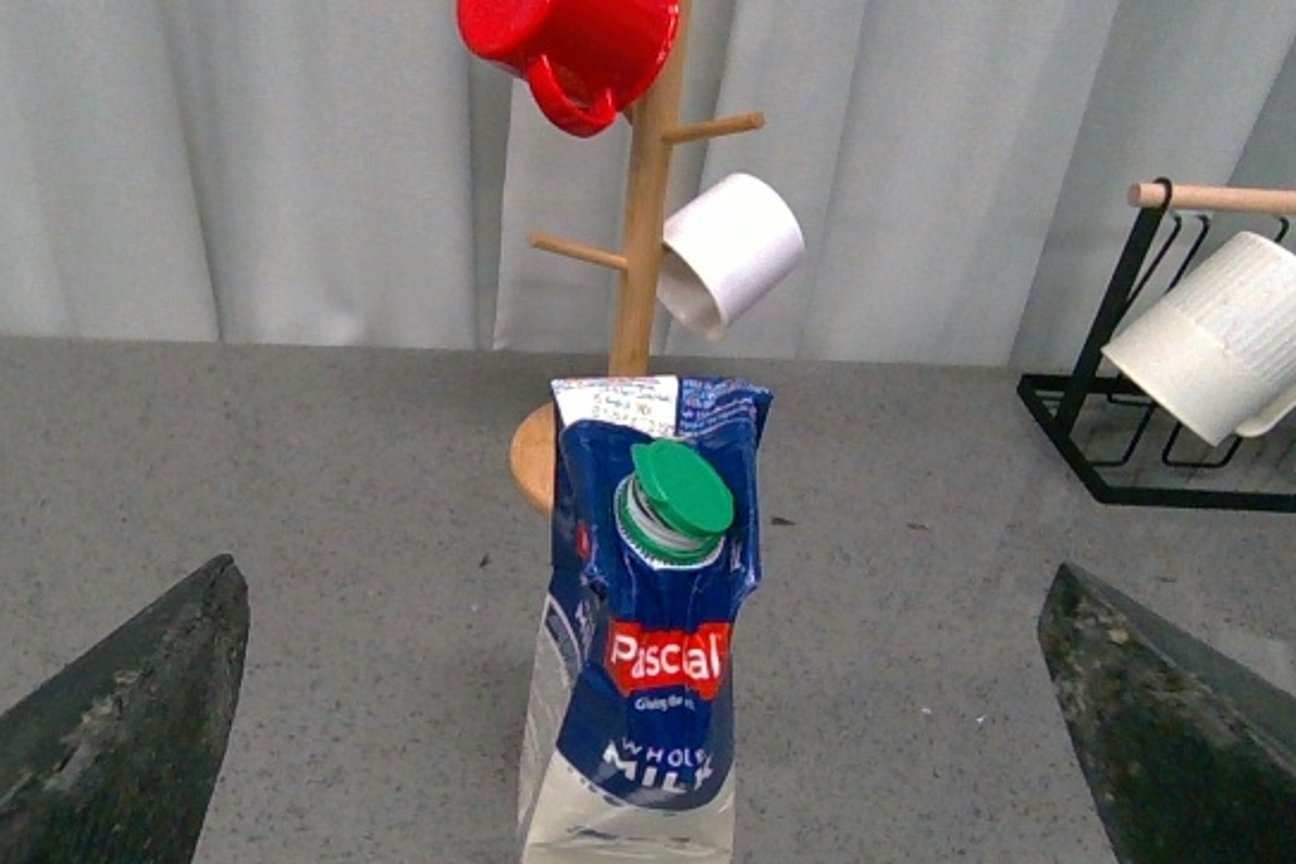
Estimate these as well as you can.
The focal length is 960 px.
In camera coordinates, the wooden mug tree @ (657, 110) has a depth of 46 centimeters.
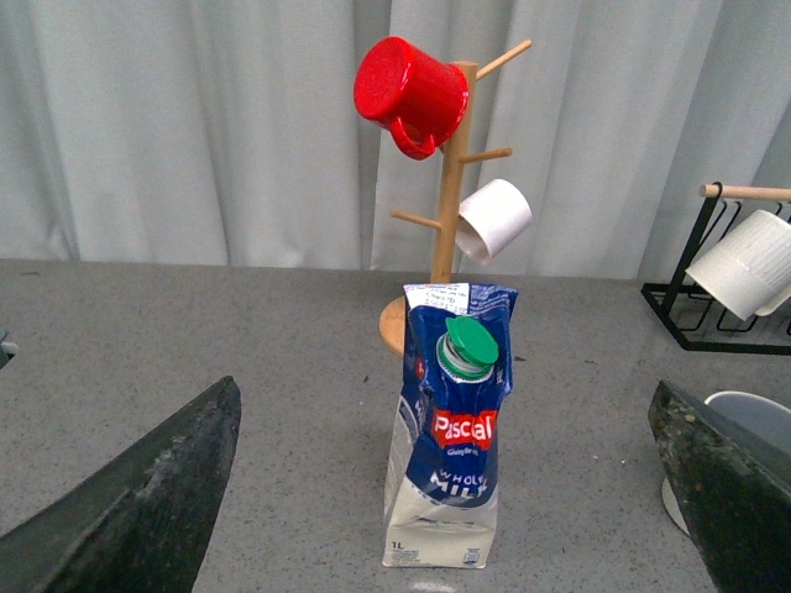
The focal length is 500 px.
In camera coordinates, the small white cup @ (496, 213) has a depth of 51 centimeters.
